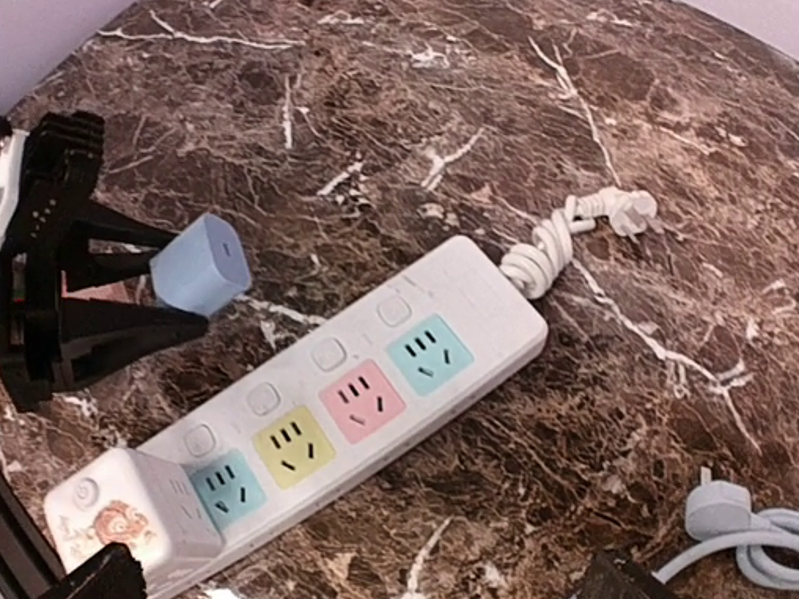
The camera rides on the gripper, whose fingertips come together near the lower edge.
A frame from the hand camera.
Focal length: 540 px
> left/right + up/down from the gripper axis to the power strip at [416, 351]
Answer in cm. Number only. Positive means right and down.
(2.7, 5.1)
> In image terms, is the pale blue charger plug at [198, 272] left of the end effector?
Yes.
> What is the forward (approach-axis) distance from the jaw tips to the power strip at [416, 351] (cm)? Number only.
17.8
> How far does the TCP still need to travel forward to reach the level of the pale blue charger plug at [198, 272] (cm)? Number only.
16.8
